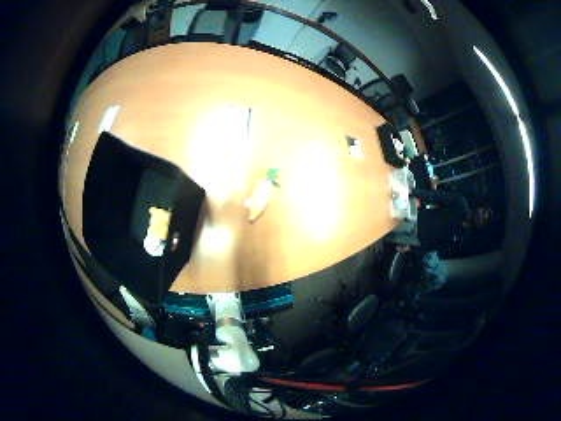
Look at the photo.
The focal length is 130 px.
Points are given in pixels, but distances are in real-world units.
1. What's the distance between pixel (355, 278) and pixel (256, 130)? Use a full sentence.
The distance from pixel (355, 278) to pixel (256, 130) is 224.3 cm.
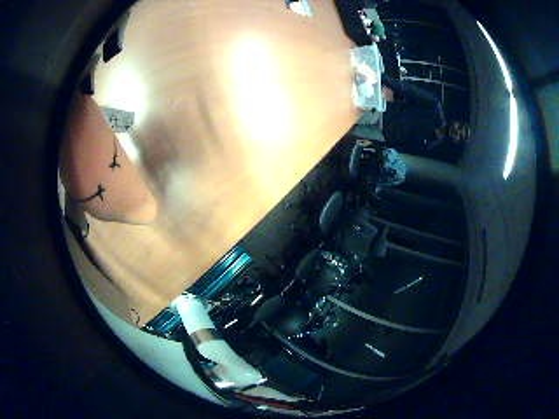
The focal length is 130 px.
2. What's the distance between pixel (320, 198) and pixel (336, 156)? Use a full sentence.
The distance from pixel (320, 198) to pixel (336, 156) is 86.0 cm.
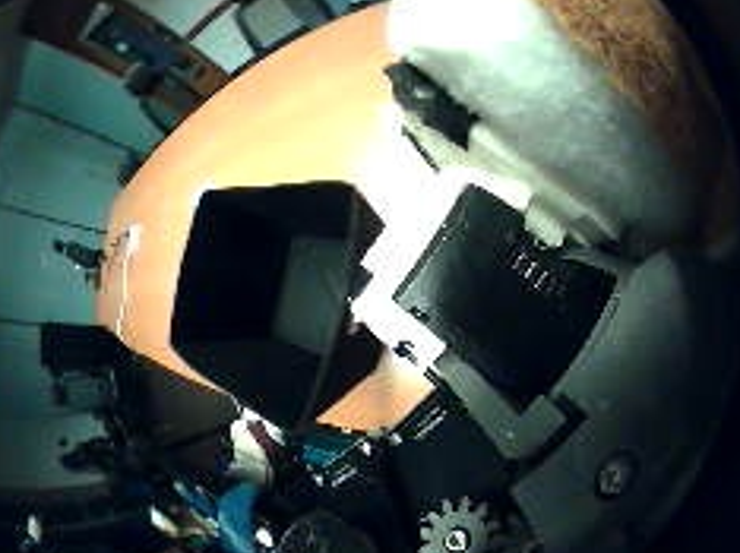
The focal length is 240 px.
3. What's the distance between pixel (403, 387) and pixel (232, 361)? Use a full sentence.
The distance from pixel (403, 387) to pixel (232, 361) is 32.7 cm.
